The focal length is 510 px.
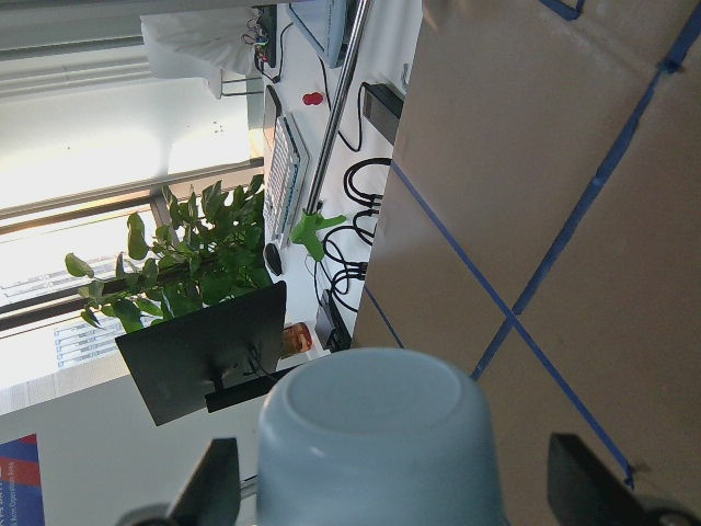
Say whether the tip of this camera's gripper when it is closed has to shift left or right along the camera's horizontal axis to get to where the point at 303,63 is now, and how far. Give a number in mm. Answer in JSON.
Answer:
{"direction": "left", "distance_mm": 103}

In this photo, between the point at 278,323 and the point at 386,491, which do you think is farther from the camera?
the point at 278,323

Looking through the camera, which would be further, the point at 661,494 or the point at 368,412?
the point at 661,494

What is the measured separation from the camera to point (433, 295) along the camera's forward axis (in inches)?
23.76

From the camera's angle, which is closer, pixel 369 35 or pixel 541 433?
pixel 541 433

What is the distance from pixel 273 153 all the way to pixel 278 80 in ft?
0.555

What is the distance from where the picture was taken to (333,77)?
85.6 cm

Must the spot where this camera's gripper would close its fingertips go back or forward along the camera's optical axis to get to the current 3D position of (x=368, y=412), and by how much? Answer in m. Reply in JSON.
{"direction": "back", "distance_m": 0.034}

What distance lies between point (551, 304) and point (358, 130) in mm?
491

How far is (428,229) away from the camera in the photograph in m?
0.571

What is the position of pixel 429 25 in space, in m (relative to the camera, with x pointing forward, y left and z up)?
(0.469, -0.071, 0.219)

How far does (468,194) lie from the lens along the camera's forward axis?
0.489m

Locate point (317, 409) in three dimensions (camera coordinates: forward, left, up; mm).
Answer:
(127, 9, -37)

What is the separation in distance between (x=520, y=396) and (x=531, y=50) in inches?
12.45

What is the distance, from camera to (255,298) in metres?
0.970

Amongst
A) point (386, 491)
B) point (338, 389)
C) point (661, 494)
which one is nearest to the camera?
point (386, 491)

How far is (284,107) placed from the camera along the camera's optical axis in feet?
3.704

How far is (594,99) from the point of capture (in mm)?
338

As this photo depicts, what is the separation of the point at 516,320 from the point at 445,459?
1.247 ft

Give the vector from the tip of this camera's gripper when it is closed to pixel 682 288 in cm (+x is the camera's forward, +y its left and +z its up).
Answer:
(15.6, -19.4, 4.2)

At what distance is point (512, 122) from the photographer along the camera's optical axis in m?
0.412

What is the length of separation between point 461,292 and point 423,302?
0.306 feet

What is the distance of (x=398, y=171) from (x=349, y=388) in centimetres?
49.1

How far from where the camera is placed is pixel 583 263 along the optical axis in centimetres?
38.4

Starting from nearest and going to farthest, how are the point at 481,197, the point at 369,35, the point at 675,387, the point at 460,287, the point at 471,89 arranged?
the point at 675,387, the point at 471,89, the point at 481,197, the point at 460,287, the point at 369,35

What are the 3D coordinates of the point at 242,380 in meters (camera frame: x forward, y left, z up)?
(1.198, 0.259, -0.277)

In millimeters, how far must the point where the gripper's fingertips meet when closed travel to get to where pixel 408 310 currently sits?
520
